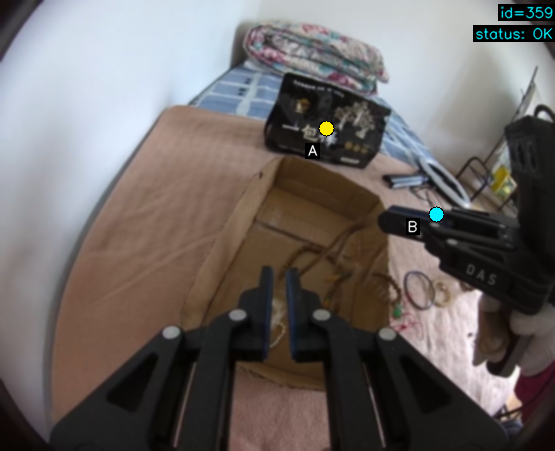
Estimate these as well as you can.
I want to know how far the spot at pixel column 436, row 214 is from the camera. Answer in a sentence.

The spot at pixel column 436, row 214 lies at roughly 139 millimetres from the camera.

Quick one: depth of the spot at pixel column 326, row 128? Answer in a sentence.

The spot at pixel column 326, row 128 lies at roughly 368 millimetres from the camera.

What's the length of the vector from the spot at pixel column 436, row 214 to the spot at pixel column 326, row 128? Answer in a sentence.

The actual distance between the spot at pixel column 436, row 214 and the spot at pixel column 326, row 128 is close to 284 millimetres.

